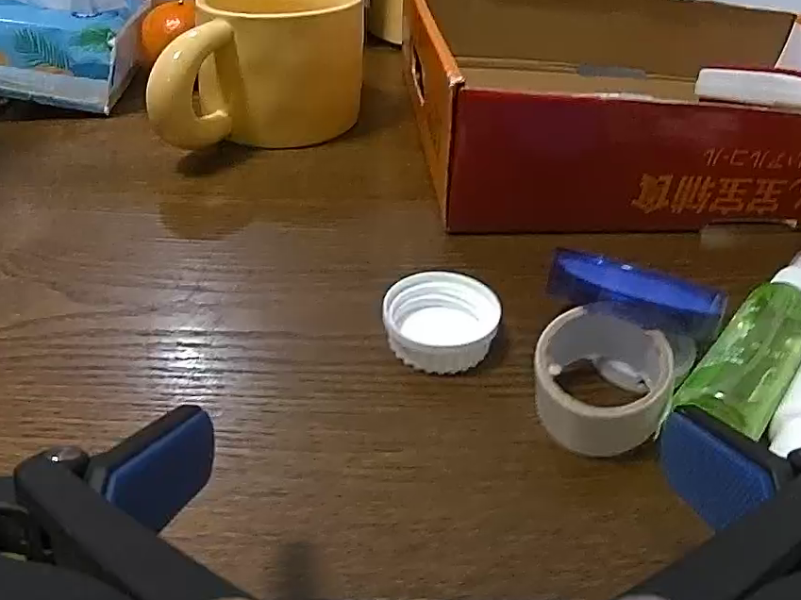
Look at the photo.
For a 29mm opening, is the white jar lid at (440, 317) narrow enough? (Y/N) N
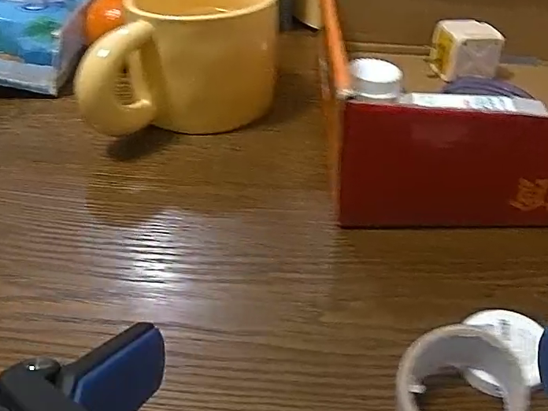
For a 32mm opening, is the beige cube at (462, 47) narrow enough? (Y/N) N
